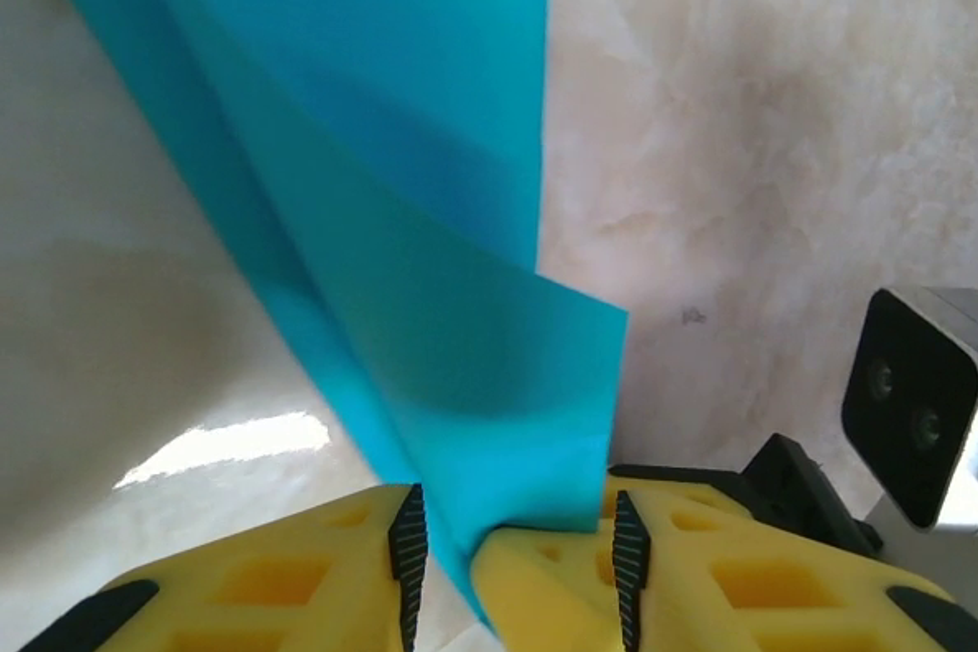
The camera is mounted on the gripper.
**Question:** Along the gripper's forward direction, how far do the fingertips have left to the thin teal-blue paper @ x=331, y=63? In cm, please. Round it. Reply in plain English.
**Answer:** Only counting the approach direction, the thin teal-blue paper @ x=331, y=63 is forward of the fingertip plane by 3 cm.

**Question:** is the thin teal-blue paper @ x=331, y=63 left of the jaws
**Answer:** Yes

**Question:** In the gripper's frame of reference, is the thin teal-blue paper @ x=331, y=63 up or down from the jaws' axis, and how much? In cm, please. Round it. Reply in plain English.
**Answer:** The gripper's vertical error to the thin teal-blue paper @ x=331, y=63, expressed in its own frame, is 6 cm up.

